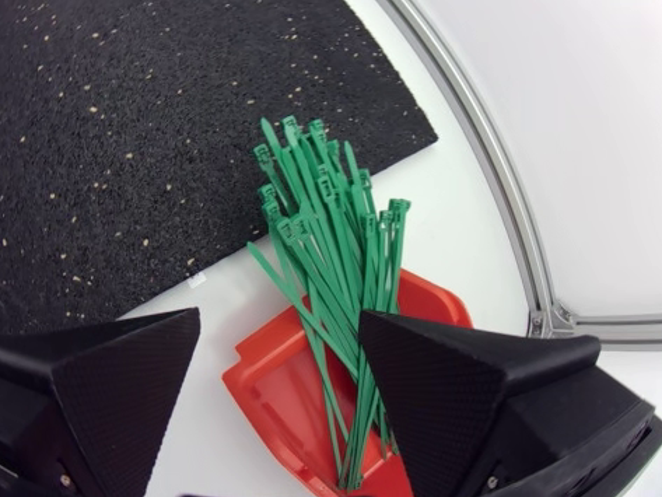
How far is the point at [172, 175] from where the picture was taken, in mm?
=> 222 mm, roughly.
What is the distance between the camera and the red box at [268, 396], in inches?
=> Depth: 9.9 in.
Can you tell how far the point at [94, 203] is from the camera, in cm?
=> Close to 19.1 cm.
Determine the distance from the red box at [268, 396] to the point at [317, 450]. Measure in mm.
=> I'd say 79 mm.
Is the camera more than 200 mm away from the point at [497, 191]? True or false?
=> true
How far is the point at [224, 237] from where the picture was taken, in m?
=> 0.238 m, roughly.
